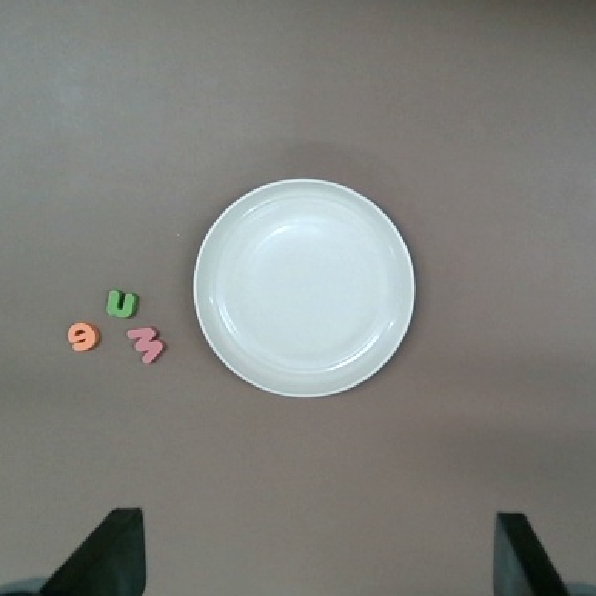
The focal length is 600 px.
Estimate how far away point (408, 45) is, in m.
0.528
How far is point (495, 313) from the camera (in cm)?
56.7
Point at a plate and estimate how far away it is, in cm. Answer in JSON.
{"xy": [304, 279], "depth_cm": 55.3}
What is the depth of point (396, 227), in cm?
54.2
